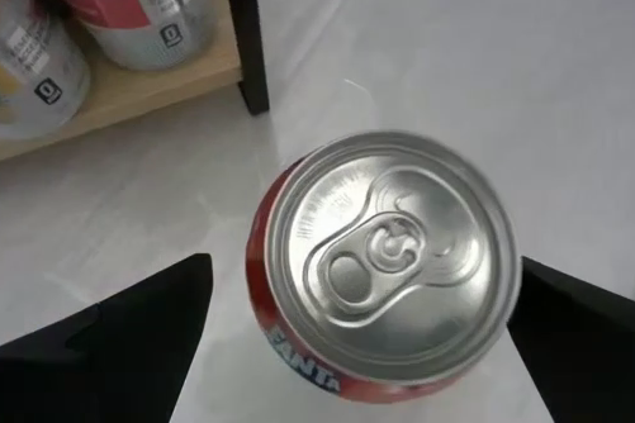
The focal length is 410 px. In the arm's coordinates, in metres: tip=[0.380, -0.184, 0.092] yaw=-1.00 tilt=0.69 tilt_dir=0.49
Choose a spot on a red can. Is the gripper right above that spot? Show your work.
Red can: pixel (384, 271)
Spot straight below the gripper: (349, 270)
Offset right in the picture ≈ 0.003 m
Offset up in the picture ≈ -0.005 m
Picture right, in the arm's axes = (cos(yaw), sin(yaw)) = (cos(-1.00), sin(-1.00)) = (0.540, -0.841)
Picture up, in the arm's axes = (-sin(yaw), cos(yaw)) = (0.841, 0.540)
Move = offset right × picture right + offset up × picture up = 0.003 × (0.540, -0.841) + (-0.005) × (0.841, 0.540) = (-0.003, -0.005) m
Target = tip + move = (0.380, -0.184) + (-0.003, -0.005) = (0.377, -0.189) m
Length of the move = √((-0.003)² + (-0.005)²) = 0.006 m
Lined up (within 0.02 m)? 0.006 < 0.02, so yes
